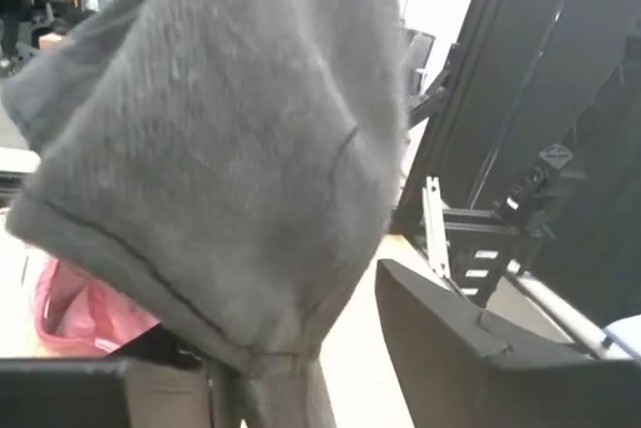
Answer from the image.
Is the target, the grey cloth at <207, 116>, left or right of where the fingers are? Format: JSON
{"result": "left"}
